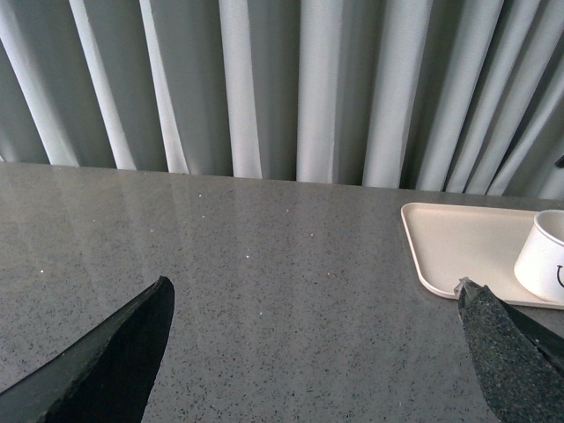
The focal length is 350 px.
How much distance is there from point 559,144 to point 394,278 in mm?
432

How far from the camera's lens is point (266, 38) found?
0.557 metres

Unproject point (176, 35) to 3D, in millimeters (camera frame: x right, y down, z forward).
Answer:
(-169, -292, 562)

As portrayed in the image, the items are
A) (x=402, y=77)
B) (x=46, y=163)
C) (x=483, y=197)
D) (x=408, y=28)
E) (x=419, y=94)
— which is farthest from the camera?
(x=46, y=163)

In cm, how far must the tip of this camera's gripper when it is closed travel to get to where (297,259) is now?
39.1

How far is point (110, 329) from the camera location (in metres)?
0.075

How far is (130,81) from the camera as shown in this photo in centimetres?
63.9

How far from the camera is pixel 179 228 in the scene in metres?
0.555

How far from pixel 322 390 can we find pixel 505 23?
21.68 inches

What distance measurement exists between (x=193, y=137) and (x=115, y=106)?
0.150 metres

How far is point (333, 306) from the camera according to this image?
0.416 meters

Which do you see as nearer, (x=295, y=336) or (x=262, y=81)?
(x=295, y=336)

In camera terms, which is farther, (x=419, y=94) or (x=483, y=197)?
(x=483, y=197)

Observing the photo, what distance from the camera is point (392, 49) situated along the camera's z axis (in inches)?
21.32

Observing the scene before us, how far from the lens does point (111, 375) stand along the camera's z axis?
7.0 cm

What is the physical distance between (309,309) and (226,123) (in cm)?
42.8

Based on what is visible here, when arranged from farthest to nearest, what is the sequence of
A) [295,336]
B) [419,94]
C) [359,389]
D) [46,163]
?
1. [46,163]
2. [419,94]
3. [295,336]
4. [359,389]

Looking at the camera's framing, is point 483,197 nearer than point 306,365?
No

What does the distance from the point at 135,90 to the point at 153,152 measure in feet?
0.429

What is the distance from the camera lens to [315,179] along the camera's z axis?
2.285 ft

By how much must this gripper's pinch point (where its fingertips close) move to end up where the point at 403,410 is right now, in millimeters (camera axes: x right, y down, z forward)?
(99, 150, 208)

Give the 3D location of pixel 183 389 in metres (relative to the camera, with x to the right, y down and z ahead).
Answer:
(-0.091, 0.161, 0.324)

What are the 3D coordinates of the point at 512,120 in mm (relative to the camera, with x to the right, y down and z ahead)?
(380, -159, 573)

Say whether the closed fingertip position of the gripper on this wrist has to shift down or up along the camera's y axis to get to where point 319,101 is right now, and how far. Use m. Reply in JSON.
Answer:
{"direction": "up", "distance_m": 0.218}

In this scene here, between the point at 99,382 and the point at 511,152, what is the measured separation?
2.382 ft

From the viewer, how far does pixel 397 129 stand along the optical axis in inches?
24.18

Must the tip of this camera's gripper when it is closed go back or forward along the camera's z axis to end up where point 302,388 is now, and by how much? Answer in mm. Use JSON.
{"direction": "forward", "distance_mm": 225}
